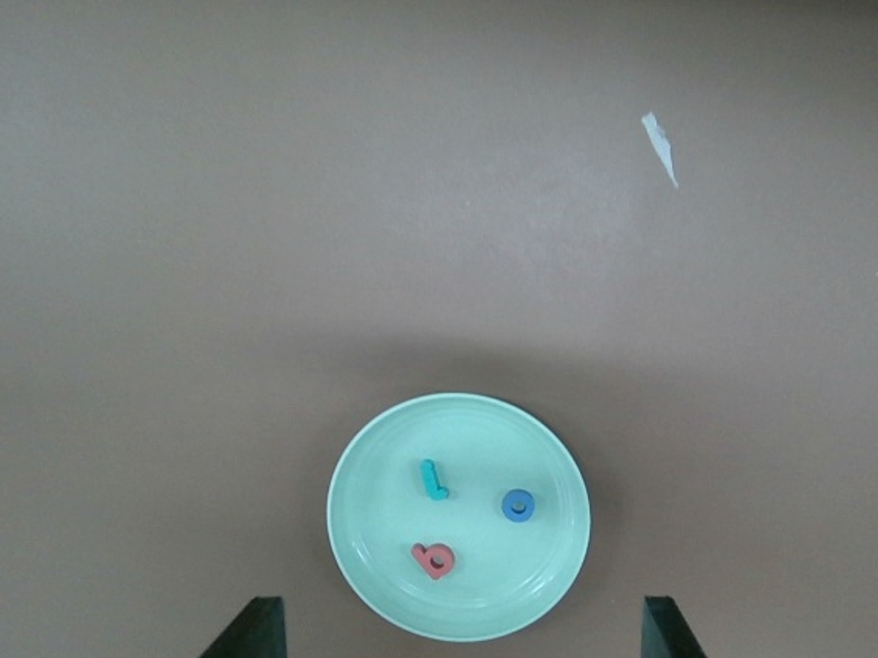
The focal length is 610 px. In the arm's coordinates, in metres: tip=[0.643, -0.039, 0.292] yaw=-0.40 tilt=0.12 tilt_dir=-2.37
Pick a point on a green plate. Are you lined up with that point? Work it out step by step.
Green plate: at (375, 515)
Spot straight below the gripper: (509, 383)
Gap right in the picture ≈ -0.106 m
Gap up in the picture ≈ -0.101 m
Picture right, in the arm's axes = (cos(yaw), sin(yaw)) = (cos(-0.40), sin(-0.40)) = (0.921, -0.389)
Picture up, in the arm's axes = (-sin(yaw), cos(yaw)) = (0.389, 0.921)
Move = gap right × picture right + gap up × picture up = -0.106 × (0.921, -0.389) + (-0.101) × (0.389, 0.921) = (-0.137, -0.052) m
Target = tip + move = (0.643, -0.039) + (-0.137, -0.052) = (0.506, -0.091) m
Length of the move = √((-0.137)² + (-0.052)²) = 0.147 m
Lined up (within 0.02 m)? 0.147 ≥ 0.02, so no
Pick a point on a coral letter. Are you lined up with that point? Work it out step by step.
Coral letter: at (431, 558)
Spot straight below the gripper: (509, 383)
Gap right in the picture ≈ -0.063 m
Gap up in the picture ≈ -0.137 m
Picture right, in the arm's axes = (cos(yaw), sin(yaw)) = (cos(-0.40), sin(-0.40)) = (0.921, -0.389)
Picture up, in the arm's axes = (-sin(yaw), cos(yaw)) = (0.389, 0.921)
Move = gap right × picture right + gap up × picture up = -0.063 × (0.921, -0.389) + (-0.137) × (0.389, 0.921) = (-0.111, -0.102) m
Target = tip + move = (0.643, -0.039) + (-0.111, -0.102) = (0.532, -0.141) m
Length of the move = √((-0.111)² + (-0.102)²) = 0.151 m
Lined up (within 0.02 m)? 0.151 ≥ 0.02, so no
